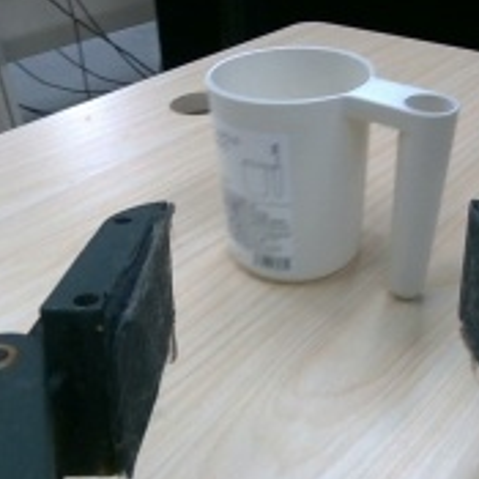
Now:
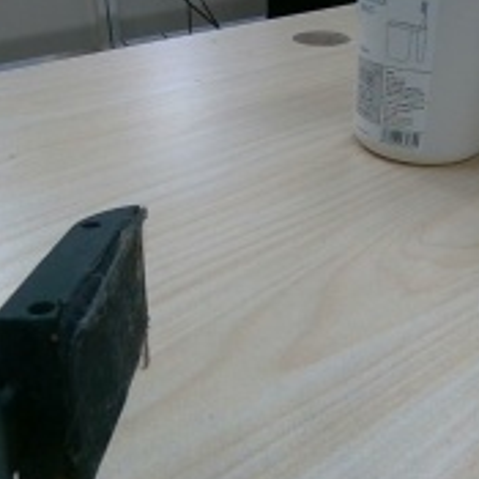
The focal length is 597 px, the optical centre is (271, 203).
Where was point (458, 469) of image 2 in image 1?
out of view
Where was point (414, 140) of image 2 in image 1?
[285, 264]
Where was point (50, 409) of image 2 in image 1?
on the gripper
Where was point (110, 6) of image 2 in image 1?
out of view
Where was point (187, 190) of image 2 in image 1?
hidden
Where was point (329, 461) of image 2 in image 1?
out of view
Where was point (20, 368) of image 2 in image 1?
on the gripper
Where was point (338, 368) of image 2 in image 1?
out of view
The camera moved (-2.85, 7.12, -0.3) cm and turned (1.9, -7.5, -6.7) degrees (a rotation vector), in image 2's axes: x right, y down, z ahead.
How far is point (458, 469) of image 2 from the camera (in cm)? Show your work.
In image 1: out of view, so can't triangulate
Depth by eye ~ 14.9 cm
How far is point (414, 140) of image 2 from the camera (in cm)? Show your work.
In image 1: (285, 264)
Lens distortion: small
Corrected for the turn = (285, 264) rotated by (-1.9, 7.5, 6.7) degrees = (355, 291)
Parallax in y = 291 - 140 = 151 px
Pixels from centre = 291 - 203 = 88 px
Depth = (focal length * move down - pixels from centre * move ahead) / parallax = (597 * 7.12 - 88 * (-0.3)) / 151 = (4250.64 - (-26.4)) / 151 = 4277.04 / 151 = 28.3 cm
